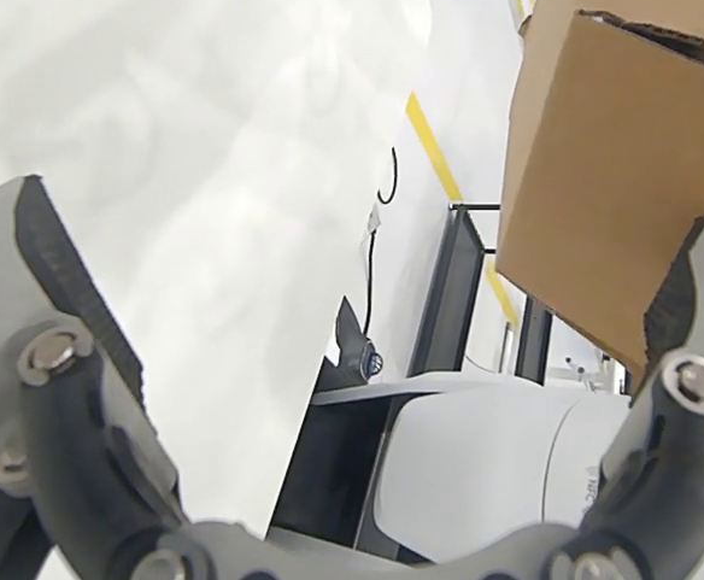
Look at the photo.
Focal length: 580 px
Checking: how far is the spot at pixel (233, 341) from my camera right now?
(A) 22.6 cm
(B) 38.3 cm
B
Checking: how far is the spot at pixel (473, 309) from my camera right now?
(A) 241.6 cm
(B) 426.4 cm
A
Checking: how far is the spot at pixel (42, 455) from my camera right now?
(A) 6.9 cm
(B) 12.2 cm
A
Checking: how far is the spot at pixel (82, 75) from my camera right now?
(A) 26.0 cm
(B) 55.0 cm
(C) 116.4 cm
A
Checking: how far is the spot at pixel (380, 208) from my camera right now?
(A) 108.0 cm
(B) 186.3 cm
B
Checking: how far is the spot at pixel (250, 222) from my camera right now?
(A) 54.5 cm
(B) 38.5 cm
B
